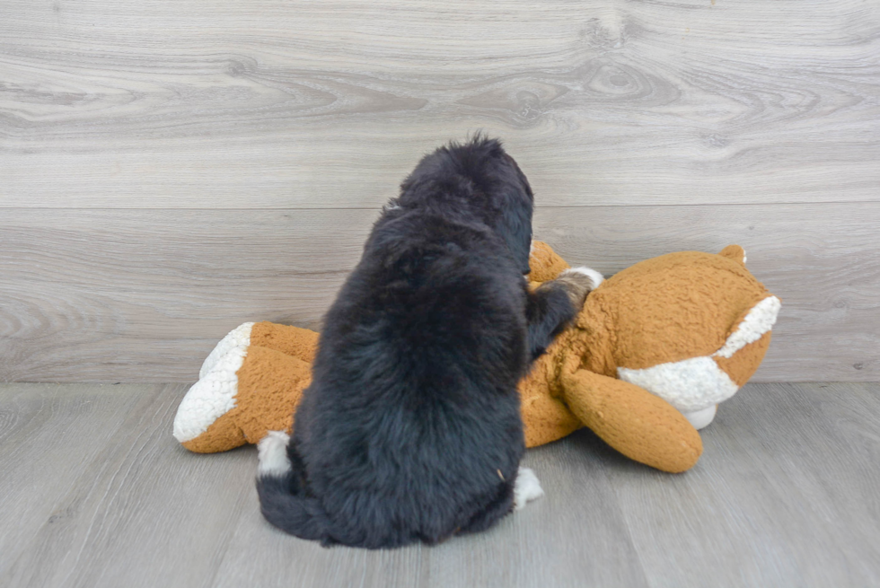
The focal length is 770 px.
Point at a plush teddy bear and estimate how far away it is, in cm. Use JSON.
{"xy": [574, 385], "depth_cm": 56.3}
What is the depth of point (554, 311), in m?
0.568
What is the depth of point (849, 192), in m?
0.646
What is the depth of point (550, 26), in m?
0.621
